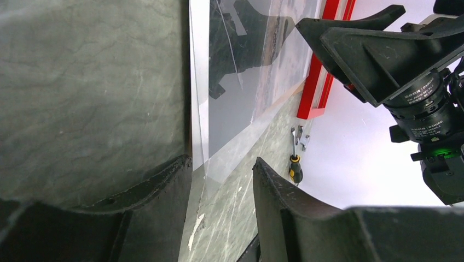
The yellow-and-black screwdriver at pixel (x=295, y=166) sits 40.2 cm from the gripper's fingertips.
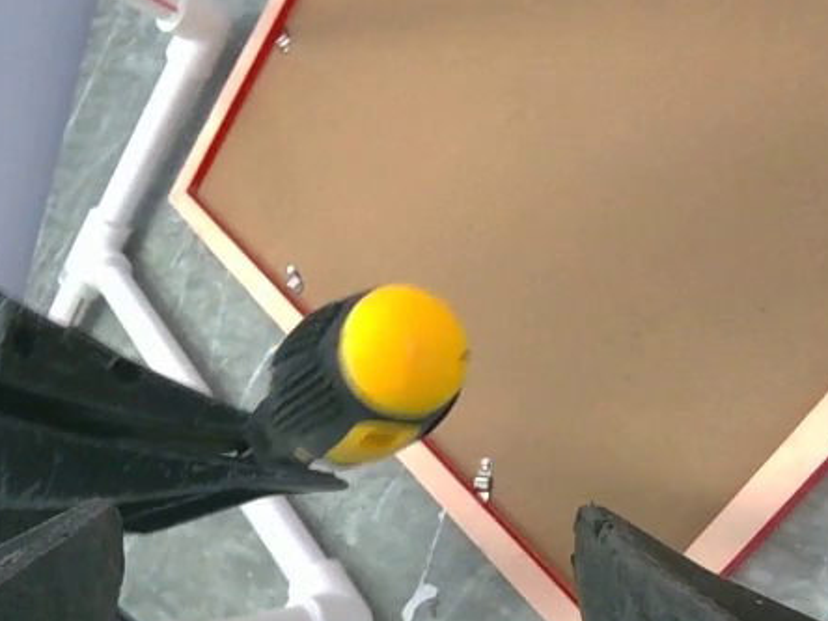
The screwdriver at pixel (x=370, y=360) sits 3.8 cm from the gripper's fingertips.
